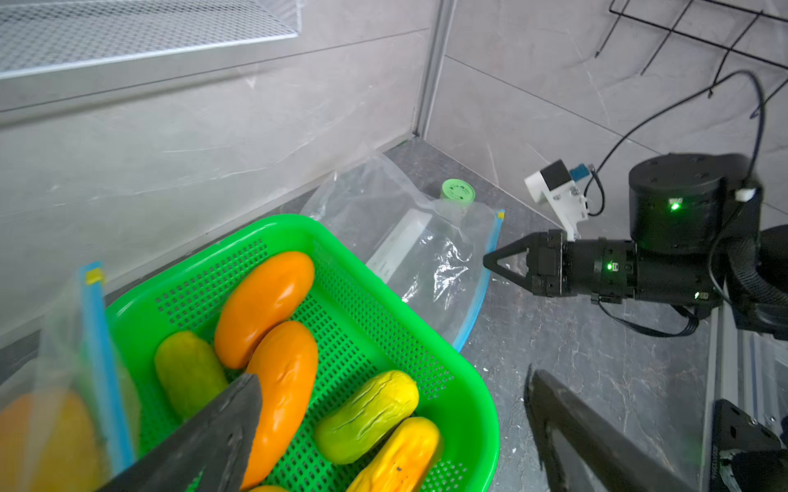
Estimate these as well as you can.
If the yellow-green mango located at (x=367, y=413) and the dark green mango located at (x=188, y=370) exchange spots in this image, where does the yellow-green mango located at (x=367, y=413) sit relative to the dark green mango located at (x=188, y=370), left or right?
Left.
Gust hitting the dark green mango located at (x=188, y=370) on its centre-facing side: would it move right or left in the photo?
Left.
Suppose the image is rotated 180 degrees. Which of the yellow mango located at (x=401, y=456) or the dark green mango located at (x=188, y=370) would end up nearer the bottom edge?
The dark green mango.
